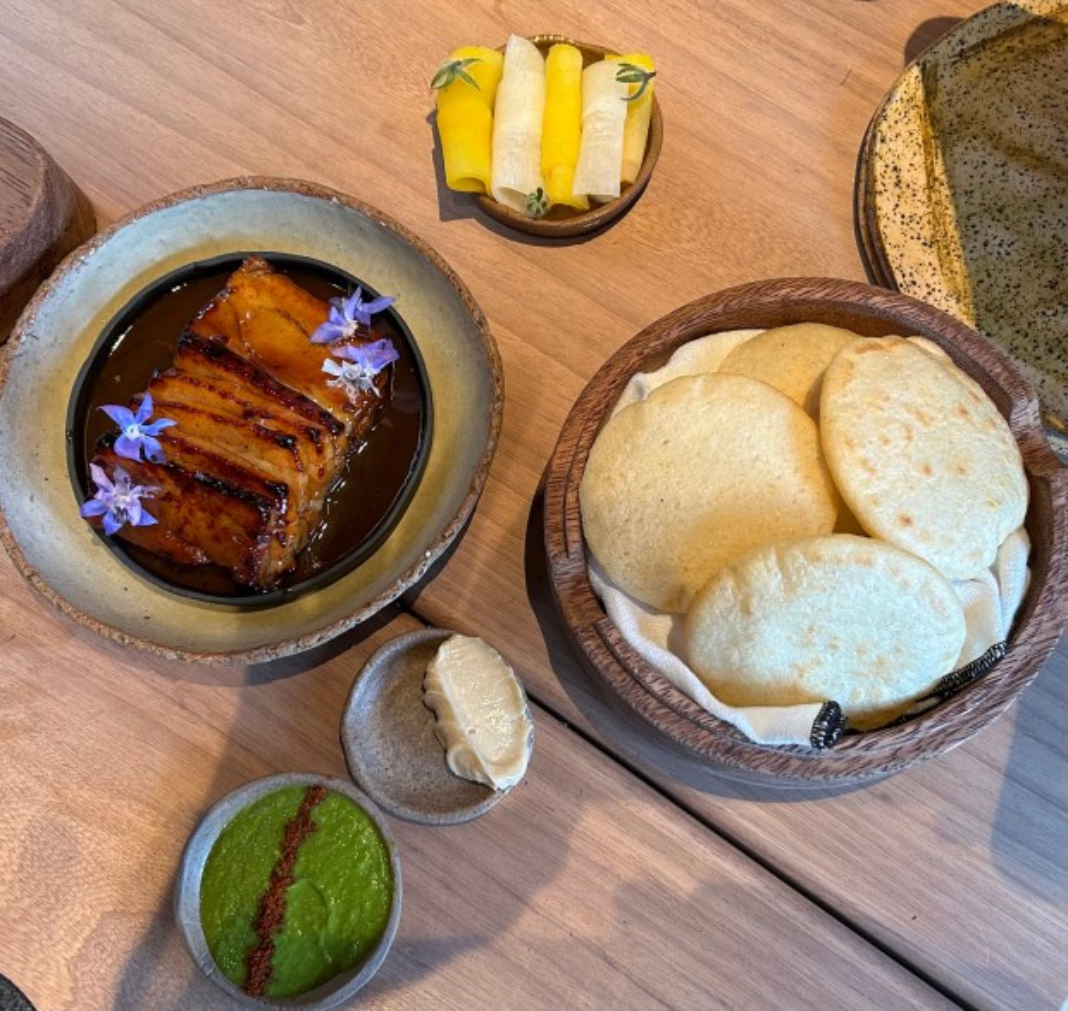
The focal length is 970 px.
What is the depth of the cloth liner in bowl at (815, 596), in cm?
39.3
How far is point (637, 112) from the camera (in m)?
0.515
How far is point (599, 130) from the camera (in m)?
0.504
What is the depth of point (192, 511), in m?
0.453
